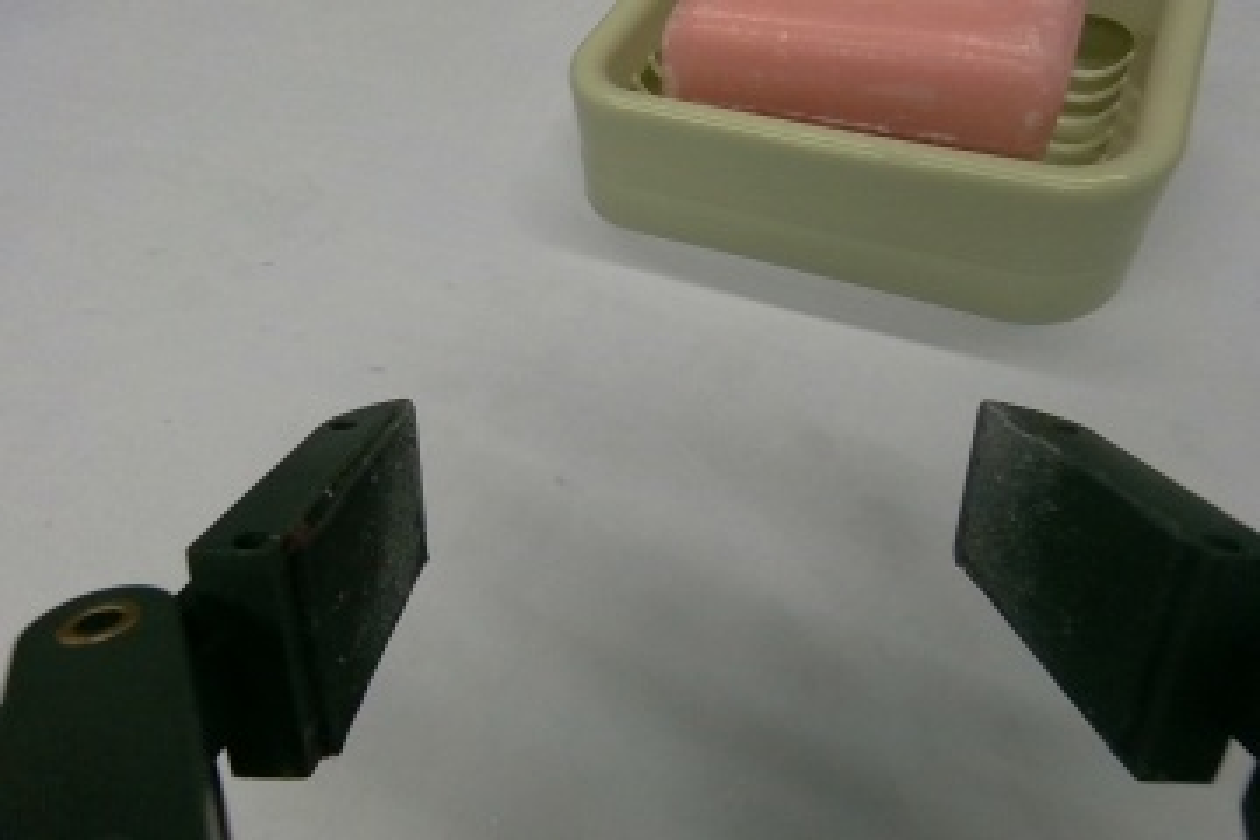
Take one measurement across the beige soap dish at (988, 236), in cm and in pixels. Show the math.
Actual size ≈ 11.3 cm
Edge pixels: (586, 161), (1174, 161)
Apparent size = 1174 − 586 = 588 px
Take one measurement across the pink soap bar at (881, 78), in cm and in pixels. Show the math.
Actual size ≈ 7.2 cm
Edge pixels: (666, 78), (1065, 78)
Apparent size = 1065 − 666 = 399 px
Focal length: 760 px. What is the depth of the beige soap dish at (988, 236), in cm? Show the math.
Depth = focal length × actual size ÷ apparent size = 760 × 11.3 ÷ 588 = 14.6 cm
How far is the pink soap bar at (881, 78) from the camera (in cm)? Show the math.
Depth = focal length × actual size ÷ apparent size = 760 × 7.2 ÷ 399 = 13.7 cm
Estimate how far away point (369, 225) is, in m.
0.197
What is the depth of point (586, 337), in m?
0.167
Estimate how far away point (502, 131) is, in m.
0.211
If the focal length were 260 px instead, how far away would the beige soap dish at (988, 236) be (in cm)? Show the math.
Depth = focal length × actual size ÷ apparent size = 260 × 11.3 ÷ 588 = 5.0 cm
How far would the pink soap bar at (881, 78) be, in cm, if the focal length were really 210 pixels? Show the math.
Depth = focal length × actual size ÷ apparent size = 210 × 7.2 ÷ 399 = 3.8 cm
